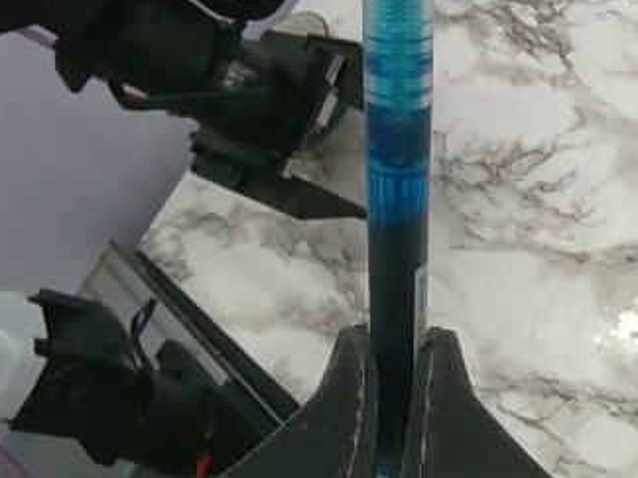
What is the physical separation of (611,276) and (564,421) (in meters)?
0.083

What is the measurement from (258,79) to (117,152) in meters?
0.384

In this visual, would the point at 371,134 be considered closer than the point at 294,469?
No

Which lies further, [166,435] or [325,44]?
[166,435]

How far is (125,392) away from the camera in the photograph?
19.87 inches

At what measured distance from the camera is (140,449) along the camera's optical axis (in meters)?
0.530

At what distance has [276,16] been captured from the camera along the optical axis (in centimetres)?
81.3

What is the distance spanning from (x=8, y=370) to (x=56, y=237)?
0.341 m

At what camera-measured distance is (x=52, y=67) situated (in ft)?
2.410

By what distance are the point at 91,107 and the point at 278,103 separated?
36.7 cm

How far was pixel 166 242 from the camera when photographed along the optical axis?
2.460ft

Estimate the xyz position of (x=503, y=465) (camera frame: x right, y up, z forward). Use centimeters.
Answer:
(2.0, -2.4, 8.1)

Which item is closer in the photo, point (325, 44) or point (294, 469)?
point (294, 469)

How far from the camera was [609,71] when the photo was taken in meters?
0.465

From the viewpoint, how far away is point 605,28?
1.586 ft

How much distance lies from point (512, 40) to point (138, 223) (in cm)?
45.0

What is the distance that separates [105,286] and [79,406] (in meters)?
0.309

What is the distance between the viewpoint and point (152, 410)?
532 mm

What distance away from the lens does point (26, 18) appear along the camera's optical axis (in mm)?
371

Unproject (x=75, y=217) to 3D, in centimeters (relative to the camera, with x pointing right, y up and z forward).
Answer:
(-23.3, 2.1, 79.5)

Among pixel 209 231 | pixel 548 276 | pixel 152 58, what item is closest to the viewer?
pixel 152 58

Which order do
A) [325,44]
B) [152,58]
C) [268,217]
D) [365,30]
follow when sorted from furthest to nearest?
1. [268,217]
2. [325,44]
3. [152,58]
4. [365,30]

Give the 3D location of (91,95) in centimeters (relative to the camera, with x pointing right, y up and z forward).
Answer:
(-20.8, 13.4, 76.0)
